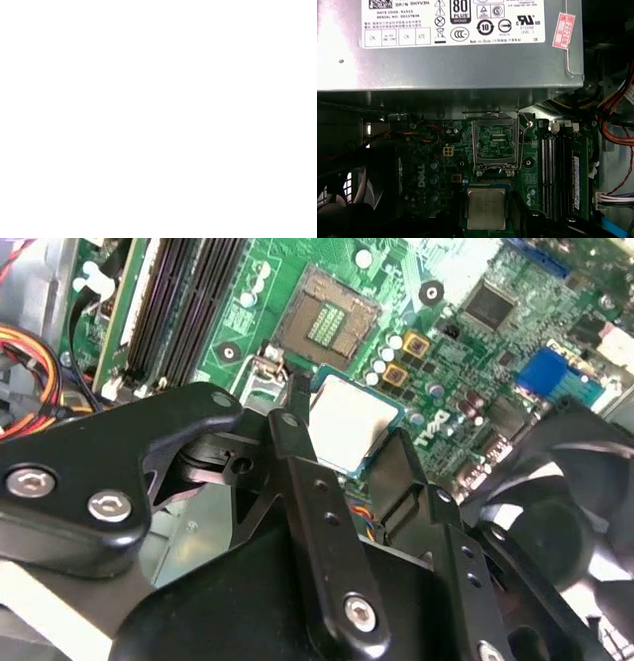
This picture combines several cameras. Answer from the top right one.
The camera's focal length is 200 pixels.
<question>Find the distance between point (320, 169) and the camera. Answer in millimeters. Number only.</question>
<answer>100</answer>
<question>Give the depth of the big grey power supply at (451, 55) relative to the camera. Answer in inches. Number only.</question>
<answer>3.2</answer>
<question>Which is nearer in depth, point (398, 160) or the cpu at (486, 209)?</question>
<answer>cpu at (486, 209)</answer>
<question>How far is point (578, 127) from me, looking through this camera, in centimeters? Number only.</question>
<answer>20.4</answer>
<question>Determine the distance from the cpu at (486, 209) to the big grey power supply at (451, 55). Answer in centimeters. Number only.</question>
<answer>11.9</answer>
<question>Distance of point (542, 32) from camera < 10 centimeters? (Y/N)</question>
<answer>Y</answer>
